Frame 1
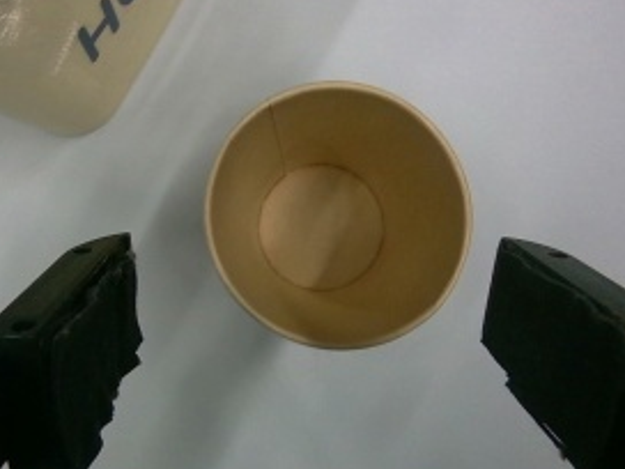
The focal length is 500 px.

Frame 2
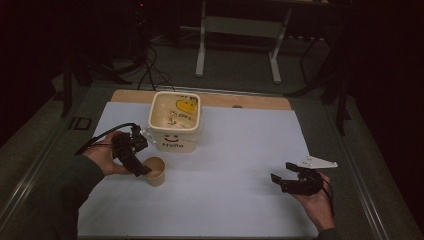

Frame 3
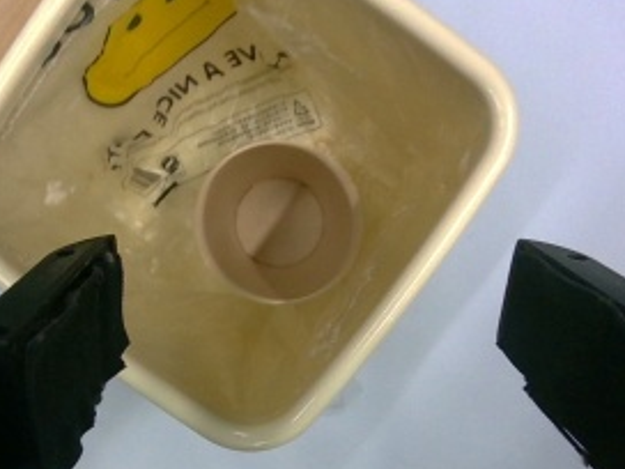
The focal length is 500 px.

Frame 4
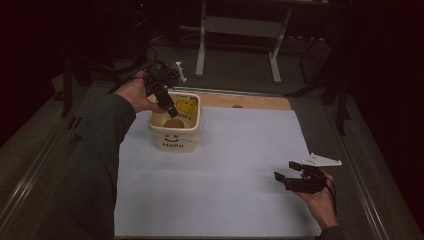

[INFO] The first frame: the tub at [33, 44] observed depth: 5 inches
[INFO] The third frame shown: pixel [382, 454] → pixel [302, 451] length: 2 inches
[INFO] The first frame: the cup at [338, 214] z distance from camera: 9 inches
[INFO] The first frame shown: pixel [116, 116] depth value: 9 inches
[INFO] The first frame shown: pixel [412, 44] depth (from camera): 9 inches
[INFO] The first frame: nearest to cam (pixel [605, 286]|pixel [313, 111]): Pixel [605, 286]
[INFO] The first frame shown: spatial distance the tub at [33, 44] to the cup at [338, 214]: 5 inches
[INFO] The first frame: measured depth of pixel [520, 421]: 9 inches
